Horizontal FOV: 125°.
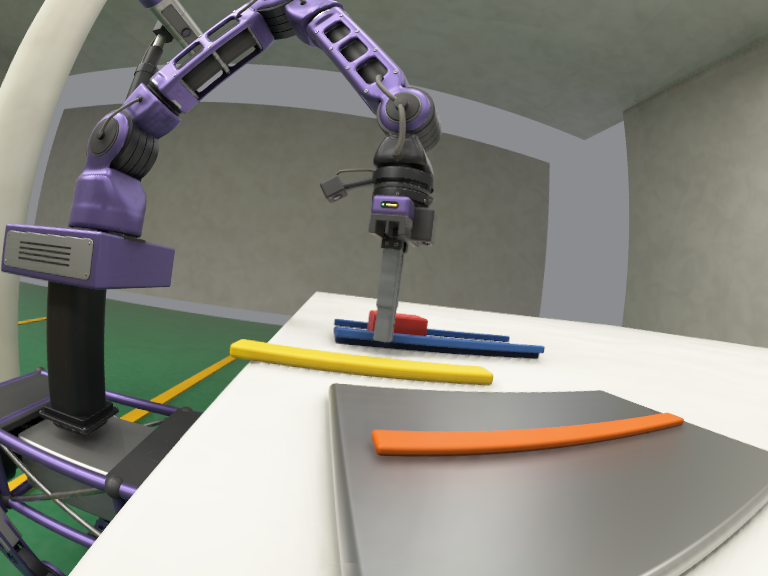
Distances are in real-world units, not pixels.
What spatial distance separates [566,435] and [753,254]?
223.29 inches

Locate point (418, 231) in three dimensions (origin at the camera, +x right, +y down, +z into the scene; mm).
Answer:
(36, -58, 358)

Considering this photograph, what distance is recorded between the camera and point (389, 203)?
34.0cm

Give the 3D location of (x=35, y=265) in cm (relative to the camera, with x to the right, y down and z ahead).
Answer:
(-51.9, -3.4, 33.9)

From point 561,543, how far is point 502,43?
645.4 centimetres

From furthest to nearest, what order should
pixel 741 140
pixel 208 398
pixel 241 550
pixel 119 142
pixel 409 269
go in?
pixel 409 269, pixel 741 140, pixel 208 398, pixel 119 142, pixel 241 550

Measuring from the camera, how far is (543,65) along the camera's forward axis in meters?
4.933

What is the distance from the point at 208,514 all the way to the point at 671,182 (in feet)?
22.548

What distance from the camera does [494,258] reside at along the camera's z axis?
8537 mm

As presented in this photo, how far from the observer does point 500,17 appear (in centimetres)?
401.3

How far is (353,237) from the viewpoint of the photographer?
7.948 meters

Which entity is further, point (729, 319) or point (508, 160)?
point (508, 160)

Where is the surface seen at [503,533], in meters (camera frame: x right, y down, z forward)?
(0.032, 0.065, 0.073)

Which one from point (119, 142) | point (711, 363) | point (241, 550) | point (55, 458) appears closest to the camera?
point (241, 550)

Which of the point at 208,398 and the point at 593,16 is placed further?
the point at 593,16

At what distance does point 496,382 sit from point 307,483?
0.748 feet

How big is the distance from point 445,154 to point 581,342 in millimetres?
8349

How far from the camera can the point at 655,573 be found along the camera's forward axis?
46mm

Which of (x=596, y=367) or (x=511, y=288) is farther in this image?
(x=511, y=288)

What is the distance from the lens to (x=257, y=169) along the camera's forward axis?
7.542 meters

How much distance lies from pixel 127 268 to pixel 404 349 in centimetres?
43.8

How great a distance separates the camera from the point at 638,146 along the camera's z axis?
16.953ft

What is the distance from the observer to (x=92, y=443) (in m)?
0.419
